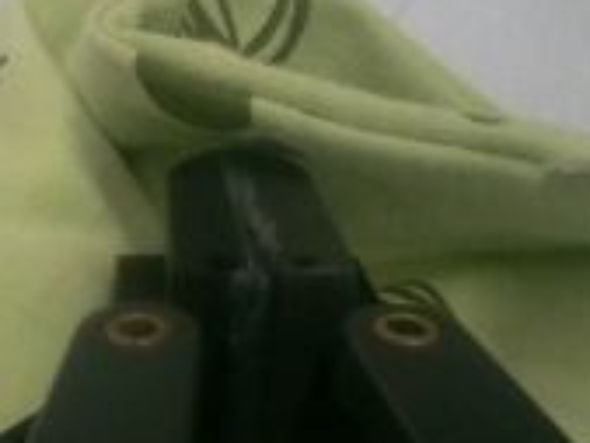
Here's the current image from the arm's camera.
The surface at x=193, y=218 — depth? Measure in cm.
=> About 9.4 centimetres
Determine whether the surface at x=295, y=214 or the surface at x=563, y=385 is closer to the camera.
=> The surface at x=295, y=214
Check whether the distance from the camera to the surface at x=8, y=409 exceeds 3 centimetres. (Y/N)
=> Y
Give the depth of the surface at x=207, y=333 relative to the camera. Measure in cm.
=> About 8.6 centimetres
